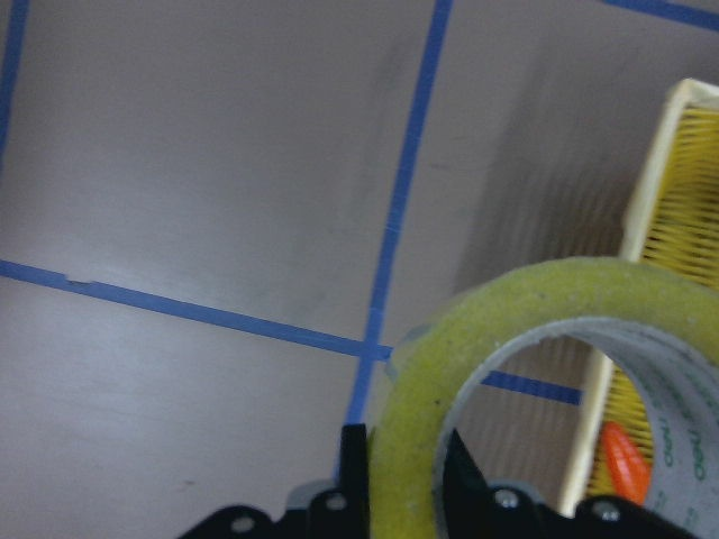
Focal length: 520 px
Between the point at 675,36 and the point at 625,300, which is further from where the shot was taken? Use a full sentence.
Looking at the point at 625,300 and the point at 675,36, the one further back is the point at 675,36.
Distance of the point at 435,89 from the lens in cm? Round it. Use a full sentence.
Looking through the camera, the point at 435,89 is about 30cm away.
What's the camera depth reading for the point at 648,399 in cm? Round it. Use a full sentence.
The camera's distance to the point at 648,399 comes out to 18cm.
